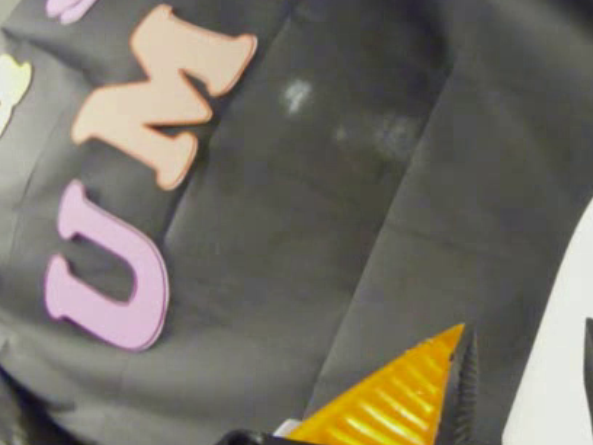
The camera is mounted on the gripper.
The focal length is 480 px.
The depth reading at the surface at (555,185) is seventy-three centimetres.
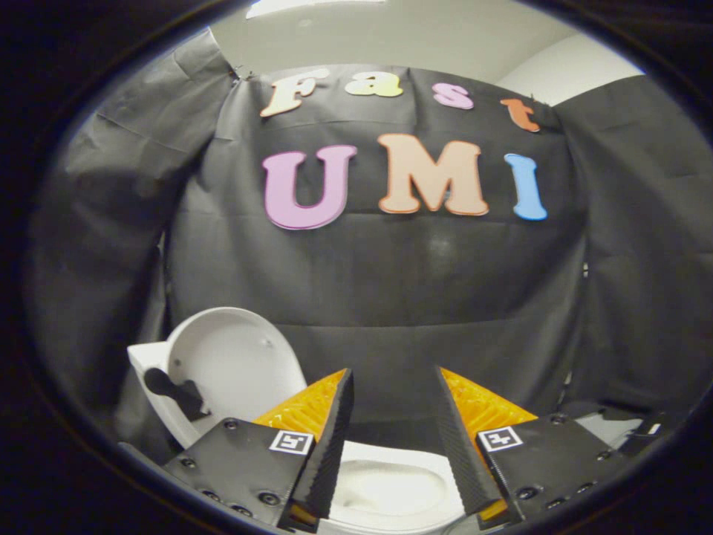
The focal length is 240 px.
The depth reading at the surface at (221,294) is sixty-nine centimetres.
